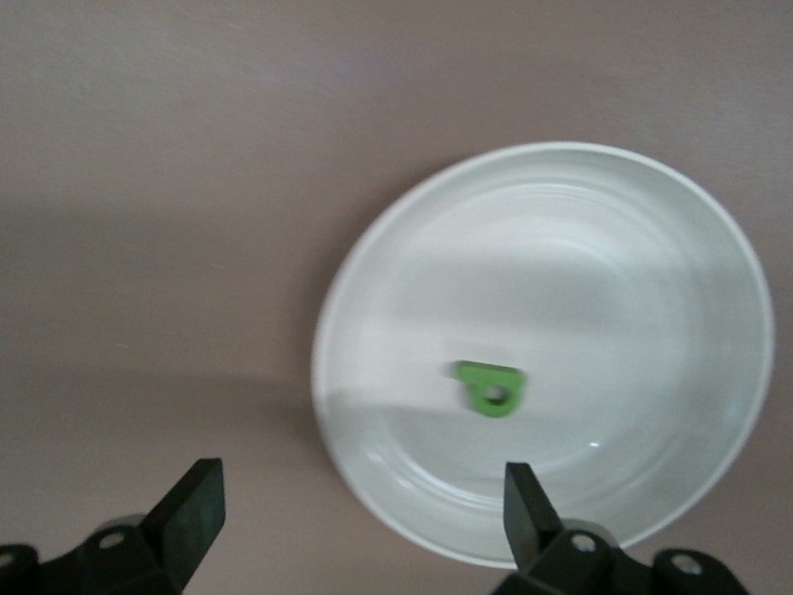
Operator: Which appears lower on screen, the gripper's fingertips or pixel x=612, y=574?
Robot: Pixel x=612, y=574
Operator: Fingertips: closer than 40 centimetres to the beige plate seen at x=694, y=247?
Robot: Yes
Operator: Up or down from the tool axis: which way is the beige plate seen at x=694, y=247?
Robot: Up
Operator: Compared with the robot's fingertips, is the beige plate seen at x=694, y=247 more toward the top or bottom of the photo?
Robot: Top
